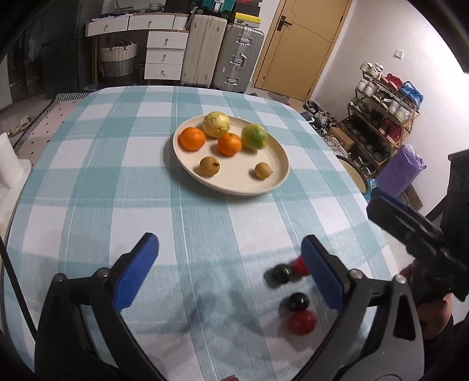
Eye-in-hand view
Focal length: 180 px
If a detector's box slid from the red tomato near 302,323 onto the brownish round fruit near 209,167 by mistake, did it slide left or right? -> Left
If the picture were rotated 270 degrees clockwise, would the red tomato near 302,323 appear above or below the brownish round fruit near 209,167? -> Above
If an ultrasonic sensor beside the lens pinged both, which echo would return first: the brownish round fruit near 209,167 or the red tomato near 302,323? -> The red tomato
